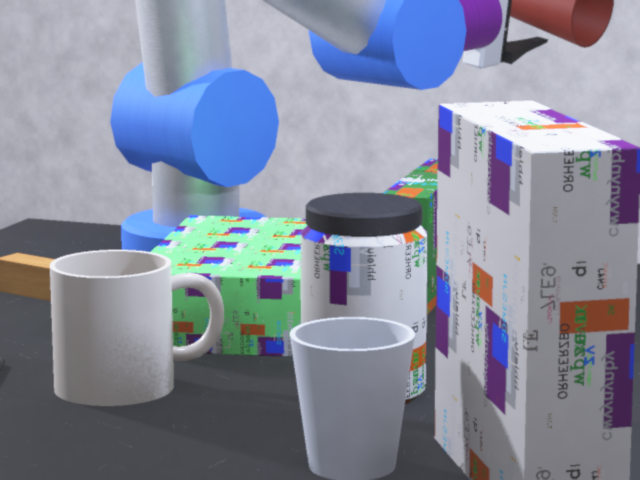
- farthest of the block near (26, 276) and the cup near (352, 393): The block
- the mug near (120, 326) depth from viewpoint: 1.21 meters
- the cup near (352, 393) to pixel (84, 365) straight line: 0.24 meters
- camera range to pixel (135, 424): 1.18 meters
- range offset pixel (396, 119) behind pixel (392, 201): 2.82 meters
